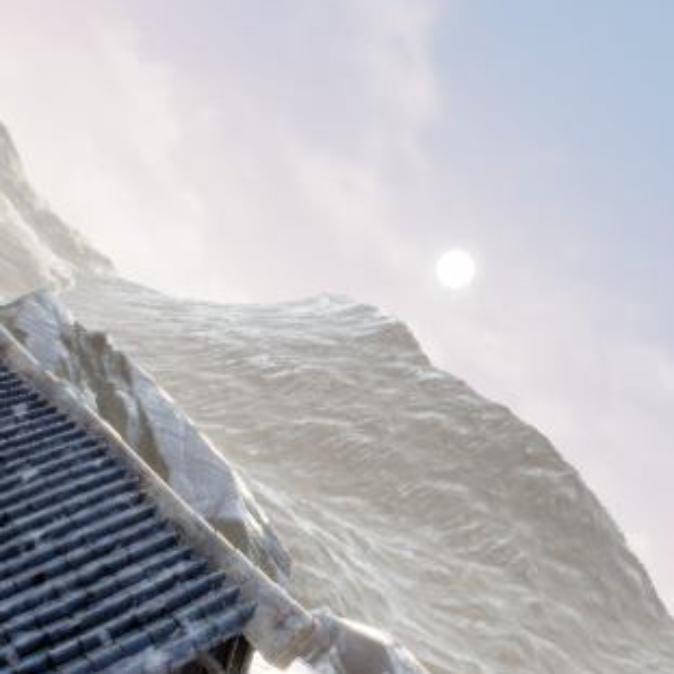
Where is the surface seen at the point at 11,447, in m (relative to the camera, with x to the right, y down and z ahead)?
(-2.92, 1.03, 6.05)

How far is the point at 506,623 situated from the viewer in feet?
221

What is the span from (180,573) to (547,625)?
3105 inches

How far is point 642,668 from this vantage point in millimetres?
76986

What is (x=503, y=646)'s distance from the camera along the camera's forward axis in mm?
60645

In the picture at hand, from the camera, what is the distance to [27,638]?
14.1ft

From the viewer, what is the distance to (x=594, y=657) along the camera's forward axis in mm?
73953

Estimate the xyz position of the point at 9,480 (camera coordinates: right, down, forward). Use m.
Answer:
(-2.73, 1.22, 5.58)

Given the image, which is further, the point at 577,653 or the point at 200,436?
the point at 577,653

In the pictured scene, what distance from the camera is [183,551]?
202 inches

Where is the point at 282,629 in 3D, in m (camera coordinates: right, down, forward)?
(-0.37, 2.03, 4.54)

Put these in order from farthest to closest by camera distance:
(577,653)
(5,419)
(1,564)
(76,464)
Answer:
(577,653), (5,419), (76,464), (1,564)

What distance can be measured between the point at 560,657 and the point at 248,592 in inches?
2917

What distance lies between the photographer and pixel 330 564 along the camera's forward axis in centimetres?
4861

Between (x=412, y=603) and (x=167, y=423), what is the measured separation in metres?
43.7

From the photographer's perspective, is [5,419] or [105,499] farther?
[5,419]

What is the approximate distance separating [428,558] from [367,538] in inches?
313

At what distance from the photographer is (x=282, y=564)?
26069 millimetres

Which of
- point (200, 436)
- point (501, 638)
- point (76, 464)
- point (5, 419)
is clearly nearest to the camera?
point (76, 464)

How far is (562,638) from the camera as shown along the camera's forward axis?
73.3 metres

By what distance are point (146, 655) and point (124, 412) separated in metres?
20.6

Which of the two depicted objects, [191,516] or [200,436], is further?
[200,436]

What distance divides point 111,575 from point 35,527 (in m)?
0.81
